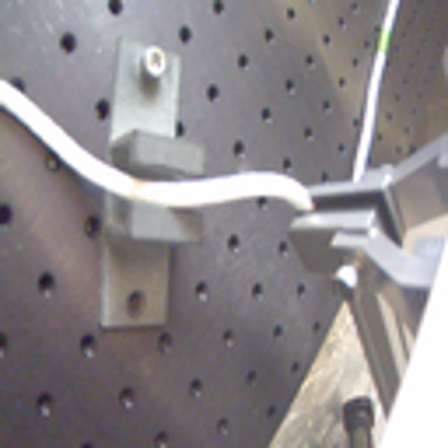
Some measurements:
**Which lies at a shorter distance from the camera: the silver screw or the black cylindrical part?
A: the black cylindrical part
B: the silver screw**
B

